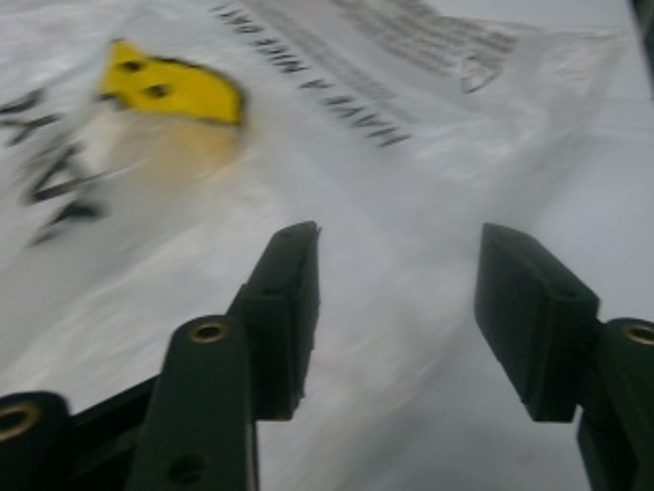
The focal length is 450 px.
### Please tell me the depth of the spot at pixel (99, 215) as seen from the camera. [metres] Number only.
0.197

### How far off is the spot at pixel (436, 275) from whoever took this picture, in metres? Number only.
0.155

### Depth estimate for the spot at pixel (311, 105), please. [metres] Number only.
0.221

### Estimate how far from the lens the spot at pixel (546, 205) is. [metres] Number only.
0.167

### How far does the camera sit from the spot at pixel (377, 418), in metres? Number only.
0.128

### Tell me the distance between the camera and the spot at pixel (375, 148). [metres] Number only.
0.199

### How far does the spot at pixel (544, 455) lie from the point of view of this shot, in metres? Number only.
0.115

### Tell me how far it is between the spot at pixel (375, 148) and the spot at pixel (546, 205). [metres] Number only.
0.077

